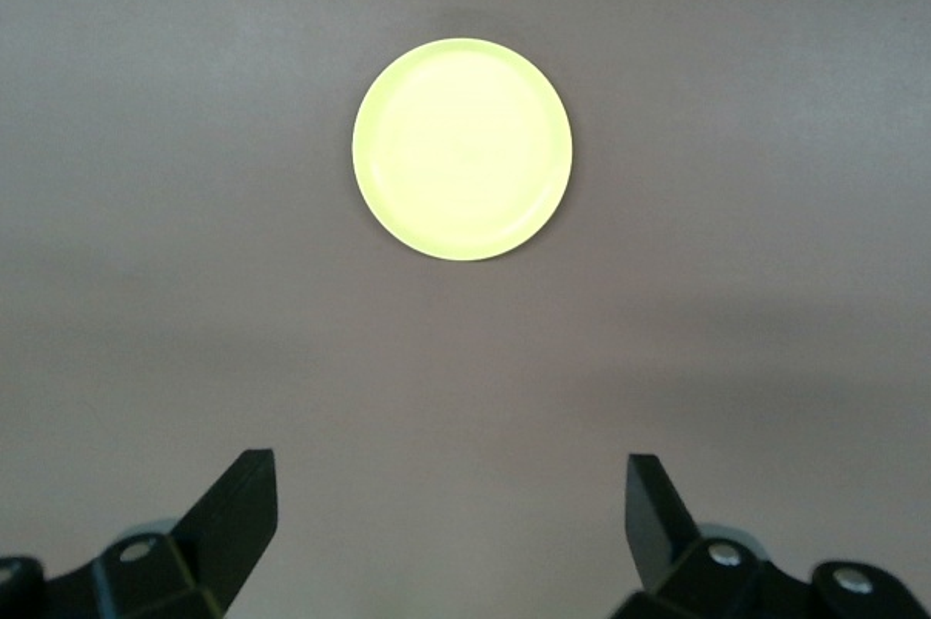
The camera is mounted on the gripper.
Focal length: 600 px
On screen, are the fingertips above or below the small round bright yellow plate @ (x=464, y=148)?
In the image, the fingertips are below the small round bright yellow plate @ (x=464, y=148).
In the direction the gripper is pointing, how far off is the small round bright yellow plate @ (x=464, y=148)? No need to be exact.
37 centimetres along the approach axis.
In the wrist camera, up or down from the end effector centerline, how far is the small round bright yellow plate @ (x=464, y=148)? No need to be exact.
Just 11 centimetres up.
